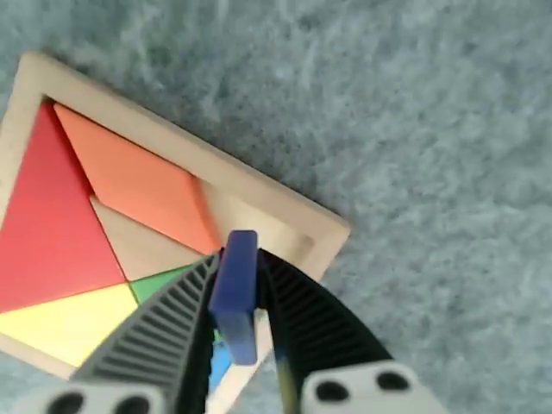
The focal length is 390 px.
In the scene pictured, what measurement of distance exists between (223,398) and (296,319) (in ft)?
0.311

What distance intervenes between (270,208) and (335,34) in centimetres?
6.0

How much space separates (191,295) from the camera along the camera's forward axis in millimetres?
104

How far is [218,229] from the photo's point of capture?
0.460 ft

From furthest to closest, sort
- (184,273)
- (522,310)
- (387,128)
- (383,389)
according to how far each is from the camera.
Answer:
(522,310) → (387,128) → (184,273) → (383,389)

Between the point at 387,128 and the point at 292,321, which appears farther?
the point at 387,128

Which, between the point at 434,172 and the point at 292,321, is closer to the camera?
the point at 292,321

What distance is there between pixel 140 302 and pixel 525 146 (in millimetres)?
150

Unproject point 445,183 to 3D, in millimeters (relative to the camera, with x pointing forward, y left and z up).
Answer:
(139, -61, 8)

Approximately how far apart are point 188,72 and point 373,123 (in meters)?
0.064

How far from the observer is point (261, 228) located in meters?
0.144

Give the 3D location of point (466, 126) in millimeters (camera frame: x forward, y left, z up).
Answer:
(132, -64, 27)

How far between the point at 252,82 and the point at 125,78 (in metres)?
0.042

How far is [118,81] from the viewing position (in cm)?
13.1

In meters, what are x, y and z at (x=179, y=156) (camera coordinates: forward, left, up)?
(0.130, 0.032, 0.017)

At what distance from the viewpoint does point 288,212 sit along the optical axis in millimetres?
136

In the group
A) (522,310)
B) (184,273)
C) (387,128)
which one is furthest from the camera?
(522,310)

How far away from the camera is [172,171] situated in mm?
132

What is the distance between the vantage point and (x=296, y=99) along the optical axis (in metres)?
0.131

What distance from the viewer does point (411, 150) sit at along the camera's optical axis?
0.443 ft

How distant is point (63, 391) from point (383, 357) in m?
0.063

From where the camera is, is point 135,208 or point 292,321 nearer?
point 292,321

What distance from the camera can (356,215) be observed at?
144 mm
